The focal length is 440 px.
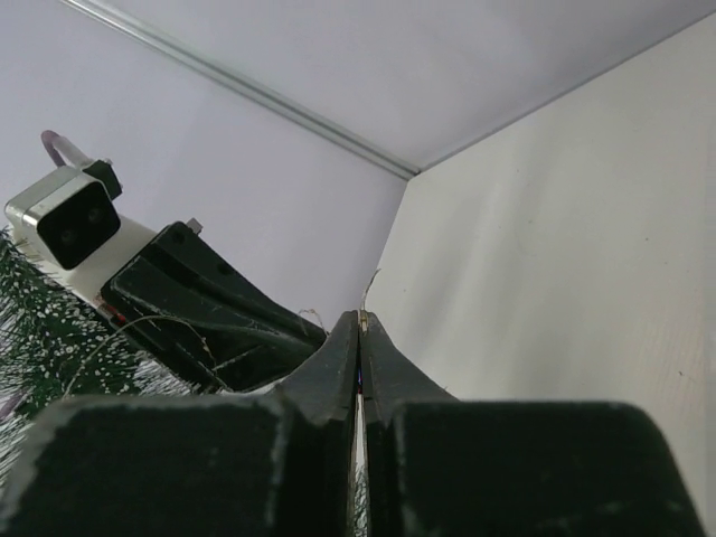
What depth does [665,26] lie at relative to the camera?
0.43m

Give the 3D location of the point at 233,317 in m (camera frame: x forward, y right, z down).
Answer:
(0.237, -0.070, 0.025)

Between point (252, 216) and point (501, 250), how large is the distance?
0.53 meters

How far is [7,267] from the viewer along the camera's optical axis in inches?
7.43

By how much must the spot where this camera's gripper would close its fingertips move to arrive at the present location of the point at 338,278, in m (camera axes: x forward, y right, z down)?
(0.788, -0.051, -0.003)

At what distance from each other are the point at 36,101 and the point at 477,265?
808 mm

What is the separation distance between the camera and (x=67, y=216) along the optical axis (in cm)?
22.4

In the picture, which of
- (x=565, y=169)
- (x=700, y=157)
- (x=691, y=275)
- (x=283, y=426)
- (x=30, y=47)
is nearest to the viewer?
(x=283, y=426)

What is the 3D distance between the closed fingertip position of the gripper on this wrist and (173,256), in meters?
0.15

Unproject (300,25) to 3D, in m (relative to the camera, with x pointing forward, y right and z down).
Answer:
(0.638, -0.092, -0.362)

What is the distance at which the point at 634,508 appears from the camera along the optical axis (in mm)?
29

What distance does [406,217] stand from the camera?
0.88 metres

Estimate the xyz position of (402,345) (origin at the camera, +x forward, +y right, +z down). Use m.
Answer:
(0.677, 0.060, 0.114)

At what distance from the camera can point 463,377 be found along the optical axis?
0.50 metres

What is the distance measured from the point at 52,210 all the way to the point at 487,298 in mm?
435

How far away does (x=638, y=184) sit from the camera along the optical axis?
381mm

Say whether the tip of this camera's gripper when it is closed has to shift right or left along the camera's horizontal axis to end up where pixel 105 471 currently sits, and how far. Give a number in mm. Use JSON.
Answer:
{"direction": "left", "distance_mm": 17}

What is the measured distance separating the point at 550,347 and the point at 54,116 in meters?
0.89

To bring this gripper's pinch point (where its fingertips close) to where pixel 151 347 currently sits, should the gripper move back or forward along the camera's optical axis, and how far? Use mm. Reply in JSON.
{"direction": "forward", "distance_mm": 91}

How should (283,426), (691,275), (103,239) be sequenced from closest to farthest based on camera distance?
(283,426), (103,239), (691,275)

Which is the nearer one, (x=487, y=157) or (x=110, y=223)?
(x=110, y=223)

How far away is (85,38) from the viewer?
0.79 meters

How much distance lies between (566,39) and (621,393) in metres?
0.39

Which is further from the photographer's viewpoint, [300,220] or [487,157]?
[300,220]

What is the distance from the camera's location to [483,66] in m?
0.58

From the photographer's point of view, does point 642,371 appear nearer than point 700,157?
Yes

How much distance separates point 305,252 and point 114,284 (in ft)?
2.25
